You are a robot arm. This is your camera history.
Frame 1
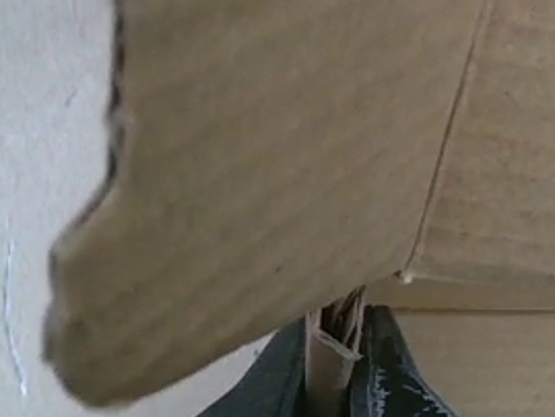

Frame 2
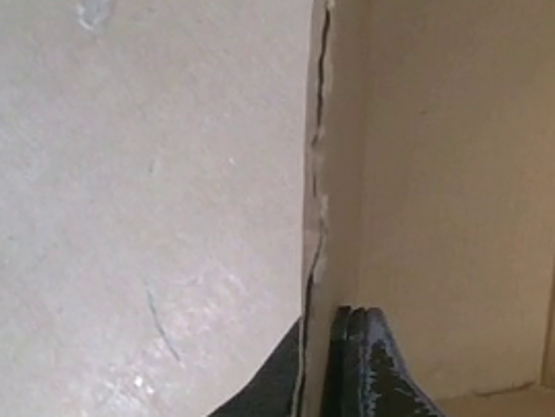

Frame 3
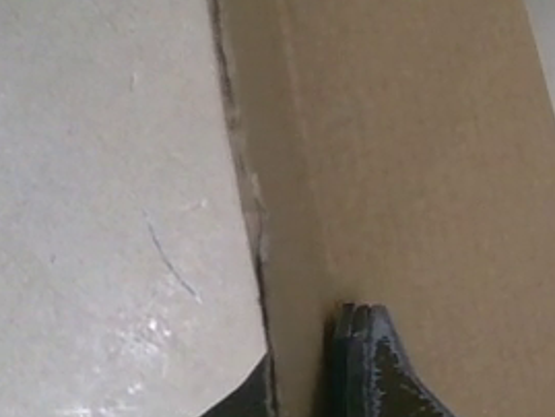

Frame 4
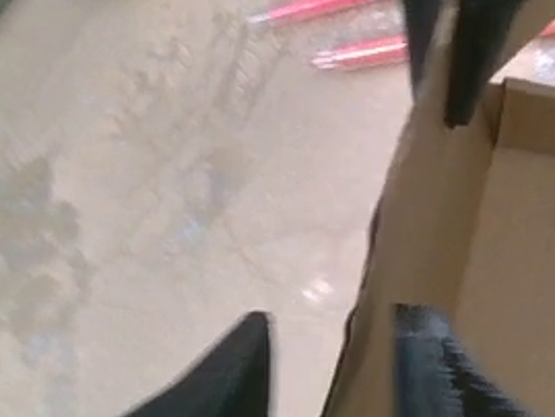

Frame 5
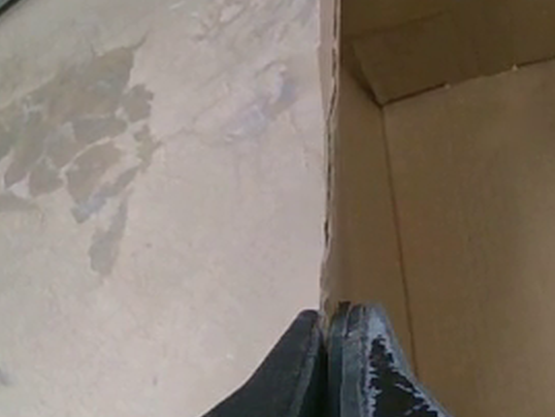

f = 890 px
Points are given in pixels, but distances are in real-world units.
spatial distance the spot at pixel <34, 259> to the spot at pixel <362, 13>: 171 mm.
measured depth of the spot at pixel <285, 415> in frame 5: 100 mm.
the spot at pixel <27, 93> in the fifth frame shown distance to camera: 427 mm.
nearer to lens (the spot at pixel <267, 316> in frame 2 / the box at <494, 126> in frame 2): The box at <494, 126> in frame 2.
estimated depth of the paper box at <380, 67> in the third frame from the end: 154 mm.
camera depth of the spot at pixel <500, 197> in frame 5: 333 mm.
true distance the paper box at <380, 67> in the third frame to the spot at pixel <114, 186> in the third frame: 160 mm.
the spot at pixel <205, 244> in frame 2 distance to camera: 331 mm.
